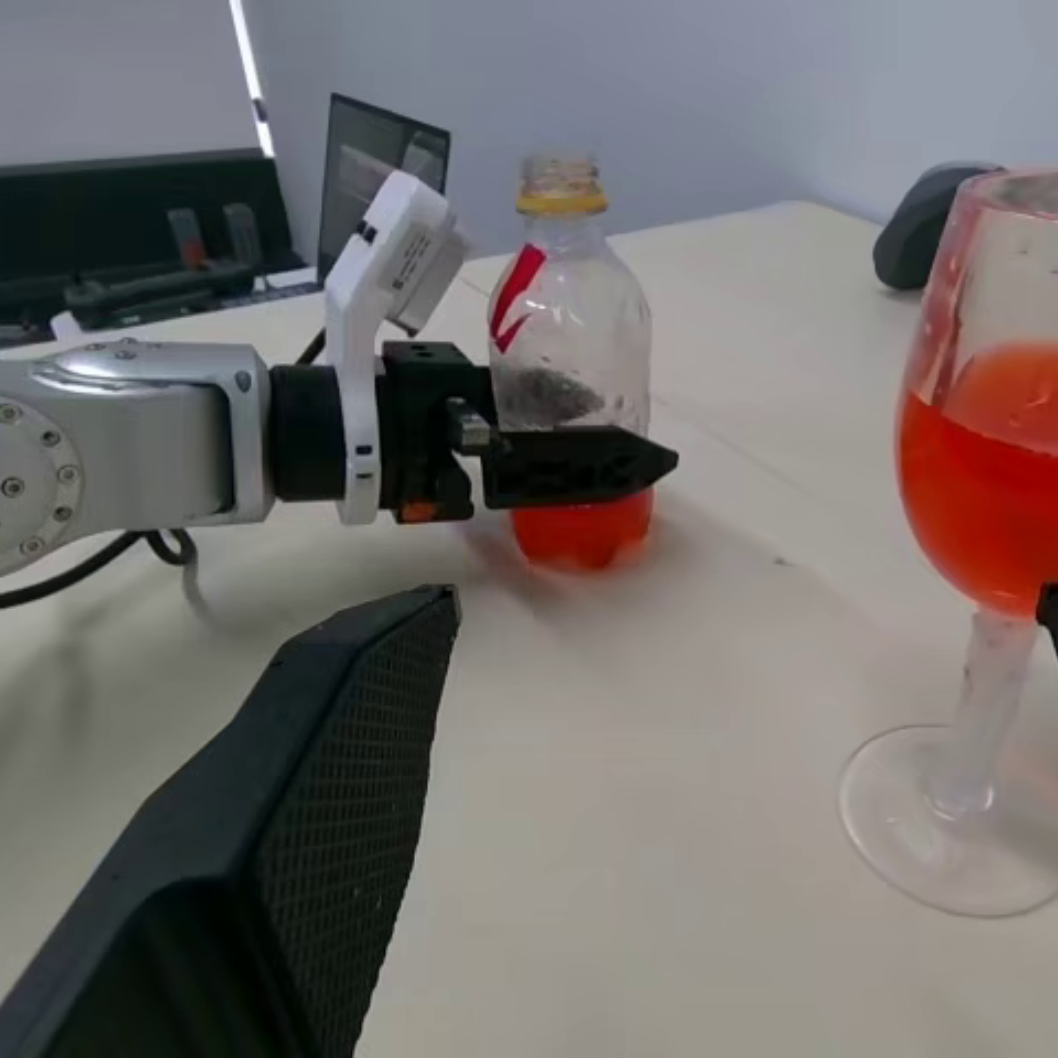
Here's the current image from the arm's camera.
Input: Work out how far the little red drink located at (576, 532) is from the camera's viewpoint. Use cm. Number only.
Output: 35.6
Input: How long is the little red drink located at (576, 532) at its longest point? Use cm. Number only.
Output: 5.6
